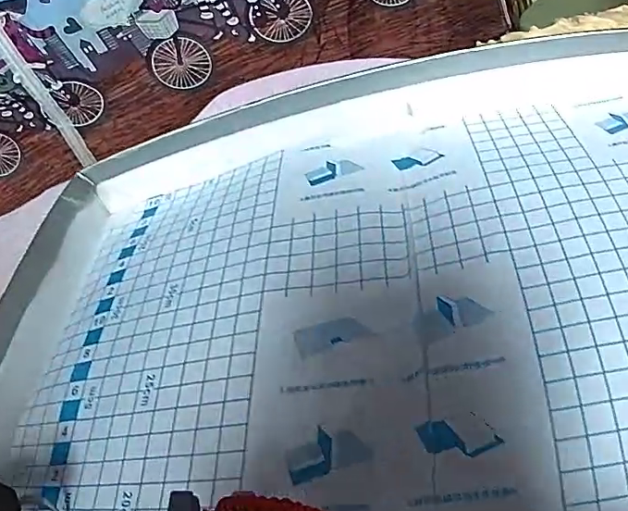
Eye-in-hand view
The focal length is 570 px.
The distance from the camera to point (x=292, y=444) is 17.2 centimetres.
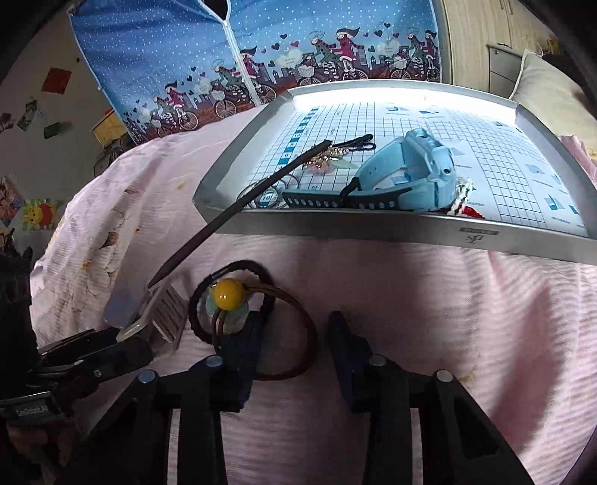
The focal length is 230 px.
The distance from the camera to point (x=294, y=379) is 9.8 centimetres.
